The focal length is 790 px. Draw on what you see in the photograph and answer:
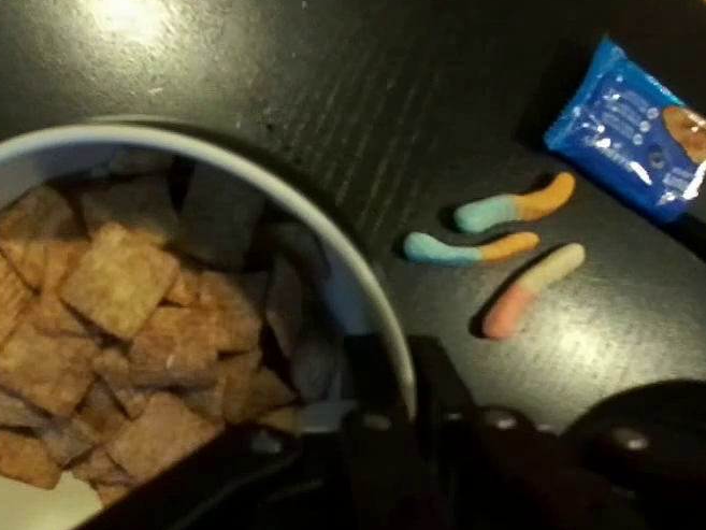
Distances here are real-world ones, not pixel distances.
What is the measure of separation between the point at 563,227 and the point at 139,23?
191 mm

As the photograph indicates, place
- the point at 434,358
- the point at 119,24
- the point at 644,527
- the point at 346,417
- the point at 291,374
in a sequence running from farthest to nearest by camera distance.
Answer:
1. the point at 119,24
2. the point at 291,374
3. the point at 434,358
4. the point at 346,417
5. the point at 644,527

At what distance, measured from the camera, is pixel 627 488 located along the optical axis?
118mm

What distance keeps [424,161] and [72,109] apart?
0.460 feet

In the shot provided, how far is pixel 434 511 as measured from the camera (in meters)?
0.098

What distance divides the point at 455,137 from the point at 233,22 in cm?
10.0

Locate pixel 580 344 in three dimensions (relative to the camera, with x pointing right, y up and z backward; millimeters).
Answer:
(95, -34, -346)

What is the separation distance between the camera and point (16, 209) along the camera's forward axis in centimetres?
17.0

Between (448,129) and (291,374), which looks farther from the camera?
(448,129)

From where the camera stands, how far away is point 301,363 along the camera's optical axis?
18.4 centimetres

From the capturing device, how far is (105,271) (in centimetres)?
17.0

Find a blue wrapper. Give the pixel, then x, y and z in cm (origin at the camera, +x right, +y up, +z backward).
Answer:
(657, 144), at (12.3, 4.9, -34.4)

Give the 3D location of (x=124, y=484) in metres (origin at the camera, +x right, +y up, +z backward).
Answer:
(-0.058, -0.055, -0.191)

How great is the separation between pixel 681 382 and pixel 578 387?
0.049 meters

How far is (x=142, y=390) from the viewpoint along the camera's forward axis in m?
0.184

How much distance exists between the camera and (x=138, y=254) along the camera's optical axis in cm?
17.1

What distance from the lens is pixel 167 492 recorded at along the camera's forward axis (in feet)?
0.343

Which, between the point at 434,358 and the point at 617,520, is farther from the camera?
the point at 434,358
